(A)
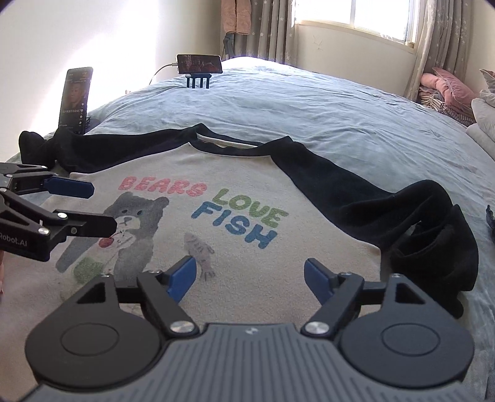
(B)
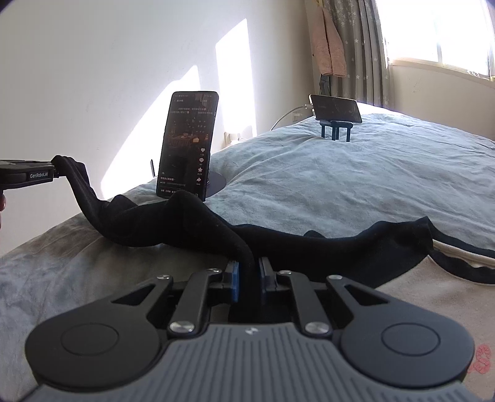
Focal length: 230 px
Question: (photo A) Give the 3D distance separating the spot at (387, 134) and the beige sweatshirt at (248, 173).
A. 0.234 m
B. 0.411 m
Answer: B.

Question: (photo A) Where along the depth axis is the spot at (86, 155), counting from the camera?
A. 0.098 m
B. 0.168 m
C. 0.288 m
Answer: C.

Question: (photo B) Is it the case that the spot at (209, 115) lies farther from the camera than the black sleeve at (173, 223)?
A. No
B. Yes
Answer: B.

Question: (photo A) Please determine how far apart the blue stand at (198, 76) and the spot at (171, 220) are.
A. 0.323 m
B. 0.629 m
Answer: B.

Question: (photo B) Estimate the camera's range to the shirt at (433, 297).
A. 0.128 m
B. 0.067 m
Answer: A.

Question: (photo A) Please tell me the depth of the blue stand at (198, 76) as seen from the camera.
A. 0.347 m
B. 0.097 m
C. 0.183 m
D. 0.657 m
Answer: D.

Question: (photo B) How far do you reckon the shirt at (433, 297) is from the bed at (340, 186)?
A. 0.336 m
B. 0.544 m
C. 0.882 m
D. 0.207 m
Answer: D.

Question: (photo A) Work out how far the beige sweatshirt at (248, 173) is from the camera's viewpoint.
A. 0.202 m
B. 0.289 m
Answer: B.

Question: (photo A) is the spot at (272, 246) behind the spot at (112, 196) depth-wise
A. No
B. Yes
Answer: A.

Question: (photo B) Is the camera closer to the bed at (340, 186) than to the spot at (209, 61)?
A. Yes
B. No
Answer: A.

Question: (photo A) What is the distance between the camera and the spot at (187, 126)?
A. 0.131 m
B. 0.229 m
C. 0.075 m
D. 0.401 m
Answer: D.

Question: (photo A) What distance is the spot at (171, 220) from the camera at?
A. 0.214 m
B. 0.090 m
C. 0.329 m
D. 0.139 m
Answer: A.

